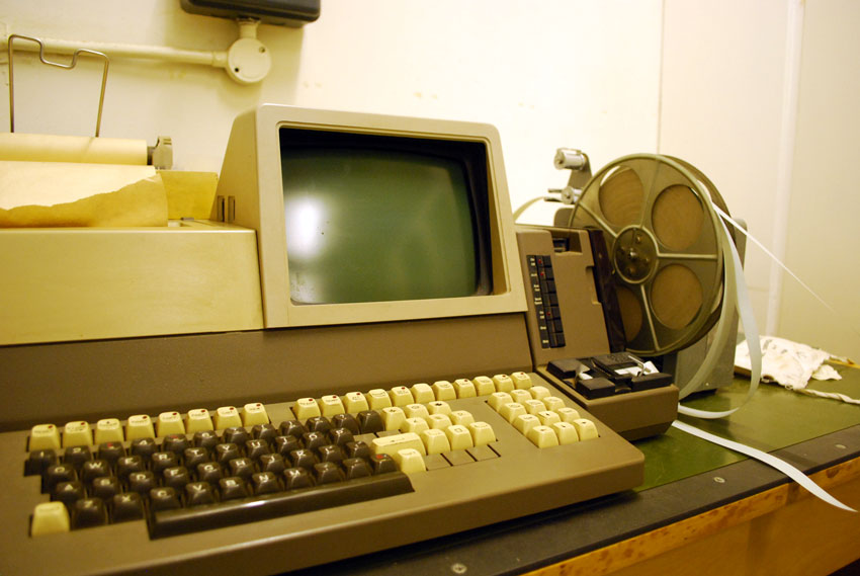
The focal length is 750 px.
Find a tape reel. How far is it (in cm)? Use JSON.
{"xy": [658, 247], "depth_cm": 87.1}
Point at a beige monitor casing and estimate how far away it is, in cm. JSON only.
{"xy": [267, 214], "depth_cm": 69.6}
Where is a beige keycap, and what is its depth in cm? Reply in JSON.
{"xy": [397, 443], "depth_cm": 59.8}
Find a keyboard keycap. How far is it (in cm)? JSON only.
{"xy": [278, 504], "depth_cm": 52.6}
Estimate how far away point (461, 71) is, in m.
1.219
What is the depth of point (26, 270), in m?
0.612
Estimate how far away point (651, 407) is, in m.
0.738
